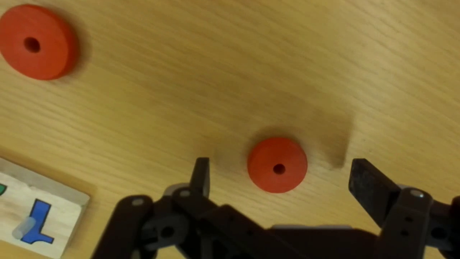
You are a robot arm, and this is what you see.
The physical width of the small flat red-orange round disc @ <277, 158> comes out to 0.037 m.
The pale wood-grain tabletop @ <172, 54> has a depth from the camera of 0.144 m.
